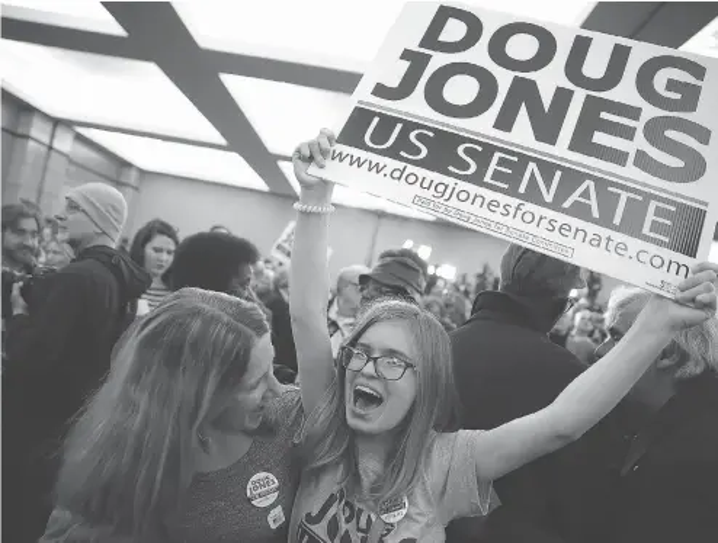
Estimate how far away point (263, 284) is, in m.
4.578
